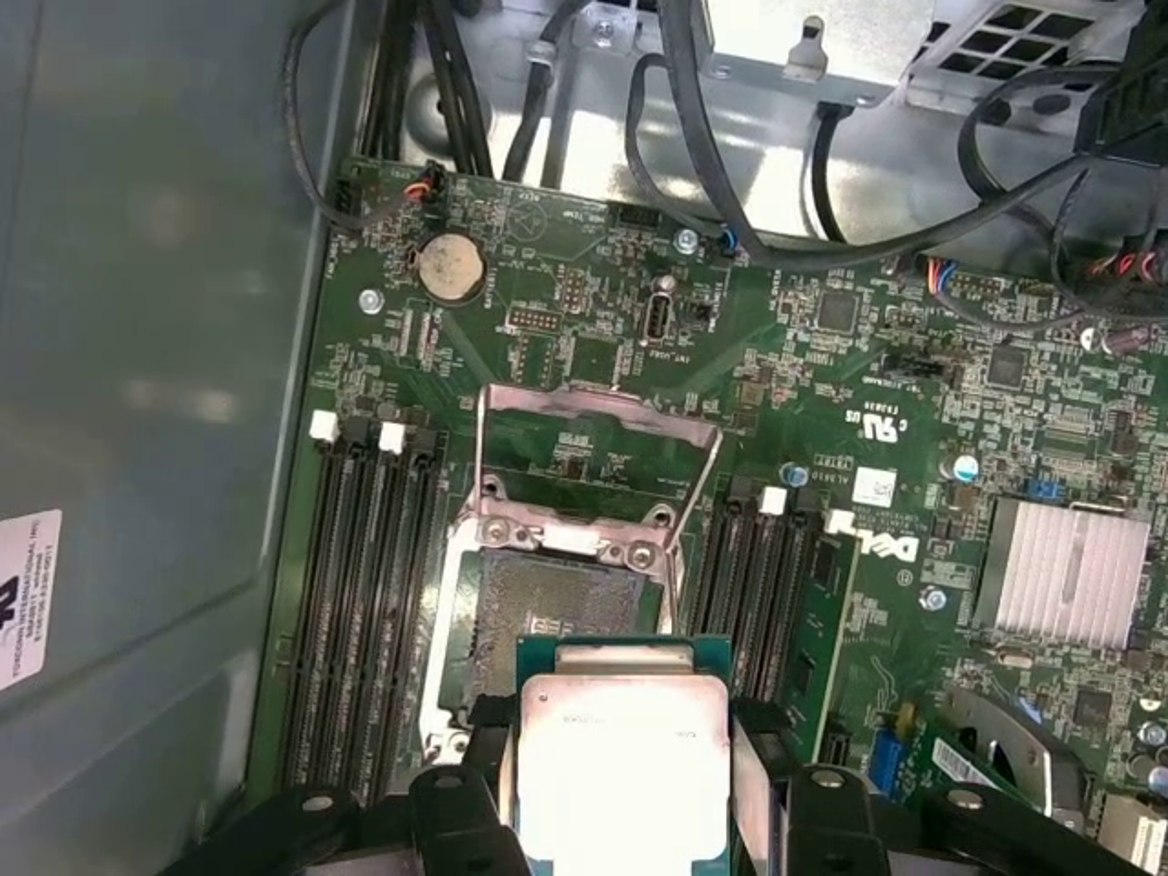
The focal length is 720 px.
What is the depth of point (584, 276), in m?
0.230
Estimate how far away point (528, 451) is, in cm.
23.3
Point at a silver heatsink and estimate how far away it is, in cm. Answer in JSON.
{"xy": [1061, 583], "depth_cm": 22.5}
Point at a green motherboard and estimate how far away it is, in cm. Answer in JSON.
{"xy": [886, 418], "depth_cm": 23.5}
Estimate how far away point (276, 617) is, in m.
0.233
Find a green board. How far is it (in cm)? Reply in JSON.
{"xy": [789, 360], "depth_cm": 23.3}
